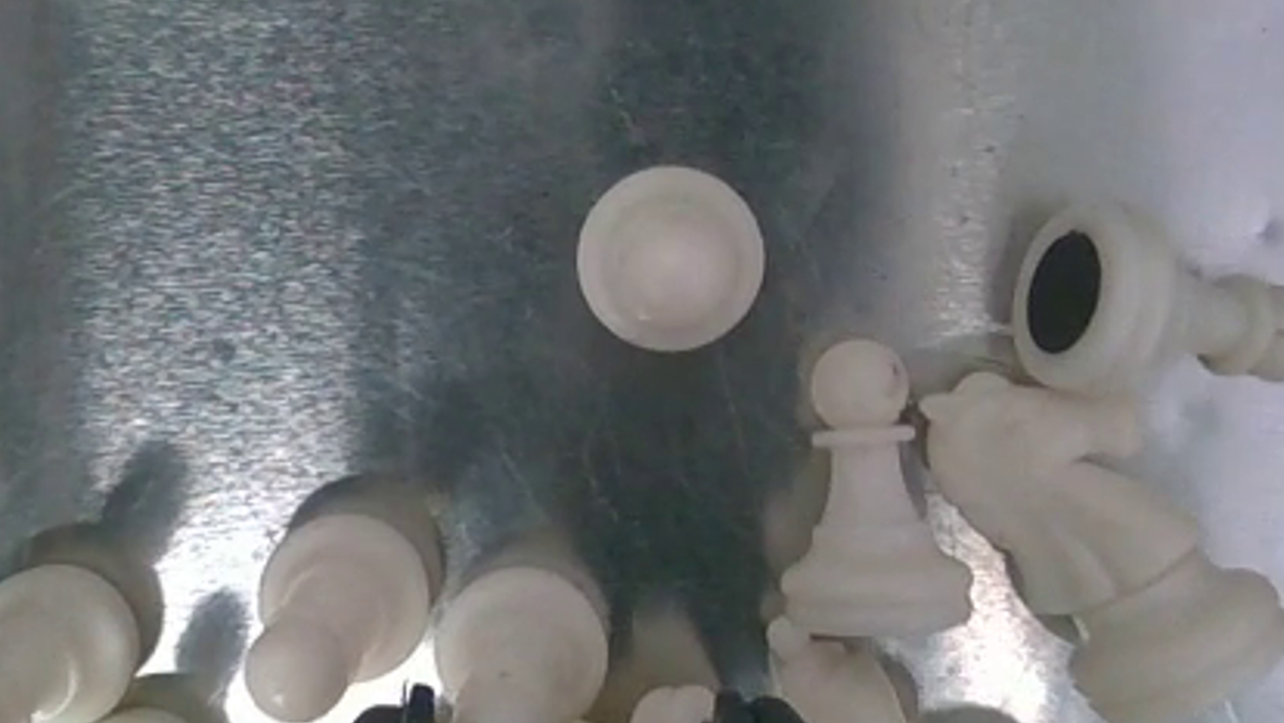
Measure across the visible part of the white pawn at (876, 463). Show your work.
Actual size ≈ 2.5 cm
Endpoints: (876, 342), (876, 634)
Size in the image = 634 − 342 = 292 px
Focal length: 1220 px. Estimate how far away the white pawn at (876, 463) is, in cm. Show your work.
Distance from the camera = focal length × actual size ÷ size in the image = 1220 × 2.5 ÷ 292 = 10.4 cm
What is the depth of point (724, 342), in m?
0.11
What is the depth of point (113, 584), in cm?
11.8
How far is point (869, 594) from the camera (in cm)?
10.0
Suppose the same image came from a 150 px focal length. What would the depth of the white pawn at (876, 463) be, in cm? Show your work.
Distance from the camera = focal length × actual size ÷ size in the image = 150 × 2.5 ÷ 292 = 1.3 cm
